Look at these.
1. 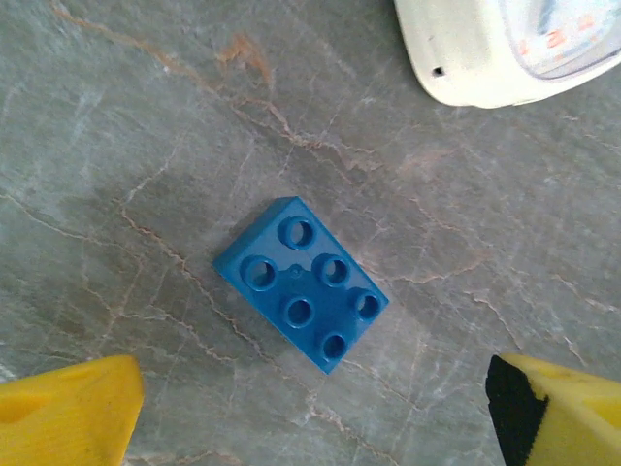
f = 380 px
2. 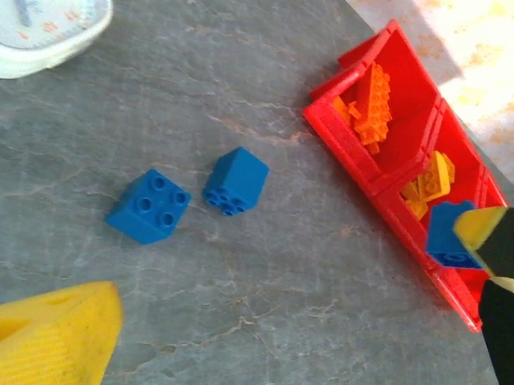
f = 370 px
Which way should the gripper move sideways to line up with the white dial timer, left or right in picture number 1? right
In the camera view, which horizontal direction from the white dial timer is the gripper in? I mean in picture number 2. right
